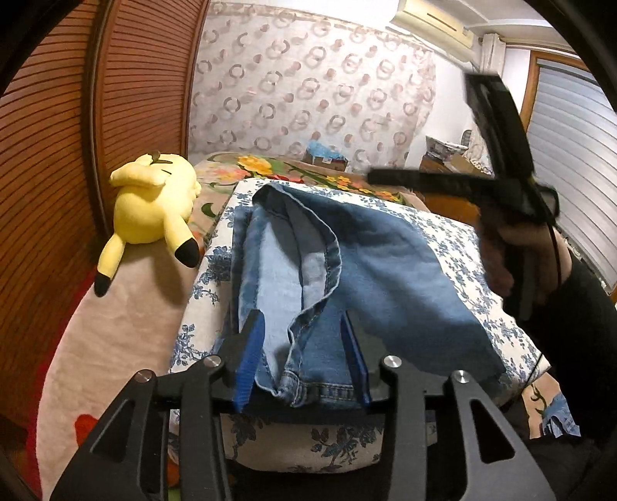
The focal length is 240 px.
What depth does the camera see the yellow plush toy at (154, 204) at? approximately 18.1 inches
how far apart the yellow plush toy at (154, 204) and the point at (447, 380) approximately 22.7 inches
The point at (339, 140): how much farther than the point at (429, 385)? approximately 72.7 inches
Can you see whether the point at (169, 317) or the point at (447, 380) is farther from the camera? the point at (169, 317)
